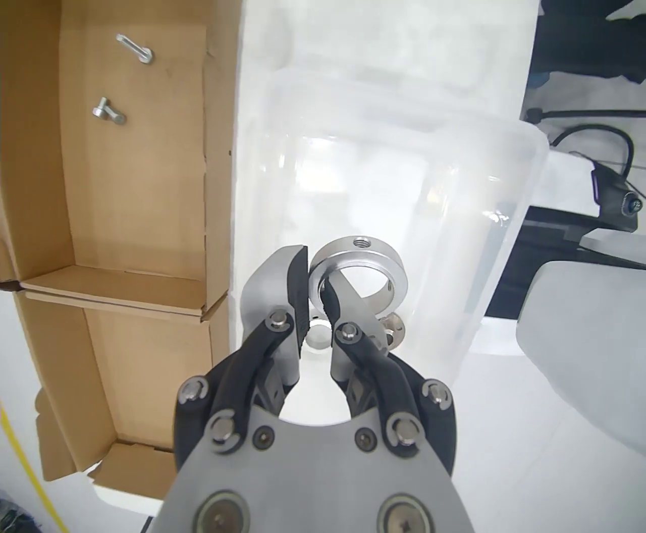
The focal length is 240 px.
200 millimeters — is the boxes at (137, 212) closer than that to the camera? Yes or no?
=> No.
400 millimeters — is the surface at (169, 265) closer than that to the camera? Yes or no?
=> Yes.
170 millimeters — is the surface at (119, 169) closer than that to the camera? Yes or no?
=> No.
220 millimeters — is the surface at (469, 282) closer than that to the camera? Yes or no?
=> No.
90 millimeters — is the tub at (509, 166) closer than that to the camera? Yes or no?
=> No.
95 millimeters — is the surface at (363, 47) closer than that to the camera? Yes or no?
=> No.
